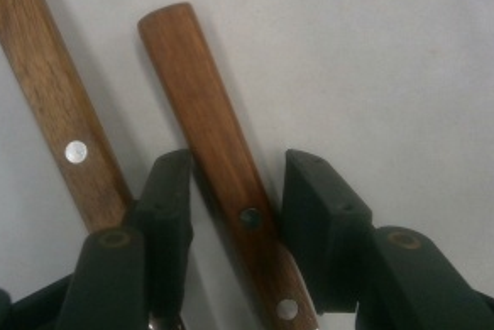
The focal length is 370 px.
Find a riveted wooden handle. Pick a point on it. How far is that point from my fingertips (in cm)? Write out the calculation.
Where the fingertips would meet: at (233, 182), depth ≈ 11.2 cm
Riveted wooden handle: at (171, 33), depth ≈ 8.8 cm
Forward = object depth - fingertip depth = 8.8 - 11.2 = -2.4 cm
Right of the fingertips ≈ -1.7 cm
Down from the fingertips ≈ -3.8 cm
Distance = sqrt(forward^2 + right^2 + down^2) = sqrt((-2.4)^2 + (-1.7)^2 + (-3.8)^2) = 4.8 cm
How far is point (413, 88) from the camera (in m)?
0.112
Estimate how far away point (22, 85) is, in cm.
9.8
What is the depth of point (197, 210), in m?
0.109
